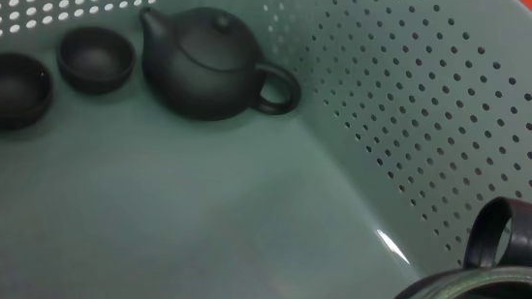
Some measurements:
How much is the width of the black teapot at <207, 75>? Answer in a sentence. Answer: A gripper closing on the black teapot at <207, 75> needs an opening of about 3.4in.
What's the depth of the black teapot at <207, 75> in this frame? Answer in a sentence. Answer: Along the camera's viewing axis, the black teapot at <207, 75> is 14.3in out.
